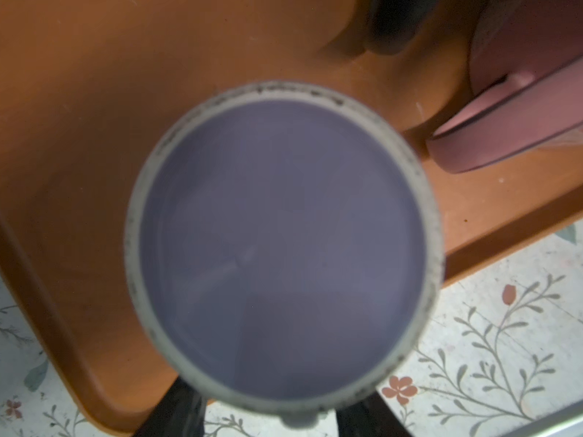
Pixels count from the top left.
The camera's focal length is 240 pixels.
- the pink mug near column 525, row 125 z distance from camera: 79 mm
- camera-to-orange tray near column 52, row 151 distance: 140 mm
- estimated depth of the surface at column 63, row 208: 144 mm
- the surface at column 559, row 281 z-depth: 147 mm
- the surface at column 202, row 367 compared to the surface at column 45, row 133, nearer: the surface at column 202, row 367
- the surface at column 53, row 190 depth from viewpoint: 143 mm
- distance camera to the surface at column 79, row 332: 152 mm
